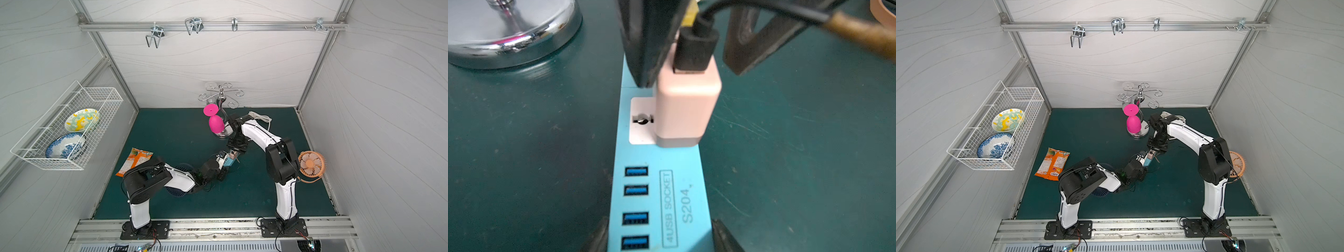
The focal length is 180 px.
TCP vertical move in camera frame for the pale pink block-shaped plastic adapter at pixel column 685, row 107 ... up
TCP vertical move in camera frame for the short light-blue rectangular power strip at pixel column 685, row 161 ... up
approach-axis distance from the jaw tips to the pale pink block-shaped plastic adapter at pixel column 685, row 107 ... 1 centimeter
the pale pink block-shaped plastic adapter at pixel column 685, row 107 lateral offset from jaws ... 1 centimeter to the right
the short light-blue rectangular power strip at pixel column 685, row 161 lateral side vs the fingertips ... right
